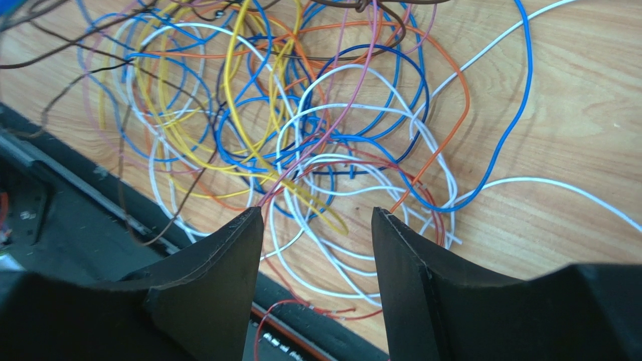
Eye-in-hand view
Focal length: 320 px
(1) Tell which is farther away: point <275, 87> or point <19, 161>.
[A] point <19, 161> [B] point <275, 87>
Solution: [A]
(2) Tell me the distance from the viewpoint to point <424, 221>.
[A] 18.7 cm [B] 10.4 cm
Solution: [A]
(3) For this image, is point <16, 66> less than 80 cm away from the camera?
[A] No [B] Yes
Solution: [B]
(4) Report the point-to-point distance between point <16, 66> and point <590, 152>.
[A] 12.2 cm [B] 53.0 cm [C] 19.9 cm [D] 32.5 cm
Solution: [B]
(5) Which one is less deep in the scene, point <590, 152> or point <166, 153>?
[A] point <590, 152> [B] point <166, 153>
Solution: [A]
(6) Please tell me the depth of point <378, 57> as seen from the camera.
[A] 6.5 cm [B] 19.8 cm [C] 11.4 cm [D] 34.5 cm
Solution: [B]
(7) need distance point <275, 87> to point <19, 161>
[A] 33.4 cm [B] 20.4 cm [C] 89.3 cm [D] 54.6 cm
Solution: [A]
